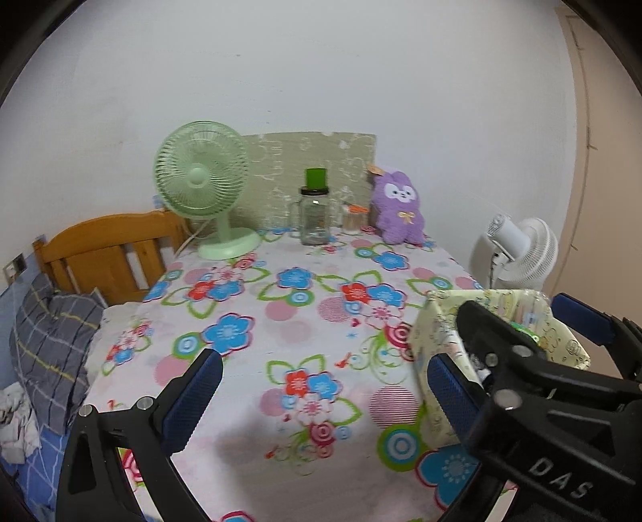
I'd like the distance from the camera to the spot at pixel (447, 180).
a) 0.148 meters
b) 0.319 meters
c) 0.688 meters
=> c)
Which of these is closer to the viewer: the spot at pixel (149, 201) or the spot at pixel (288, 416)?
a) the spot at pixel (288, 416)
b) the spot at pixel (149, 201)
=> a)
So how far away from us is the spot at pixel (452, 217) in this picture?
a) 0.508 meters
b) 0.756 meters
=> b)
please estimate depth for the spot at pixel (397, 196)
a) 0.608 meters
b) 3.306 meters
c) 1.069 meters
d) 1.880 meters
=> a)
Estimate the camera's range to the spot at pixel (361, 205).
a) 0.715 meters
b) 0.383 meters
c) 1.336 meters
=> a)
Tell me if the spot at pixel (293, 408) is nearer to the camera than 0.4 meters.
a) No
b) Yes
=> b)
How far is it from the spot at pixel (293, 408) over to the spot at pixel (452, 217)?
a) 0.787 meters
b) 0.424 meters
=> a)
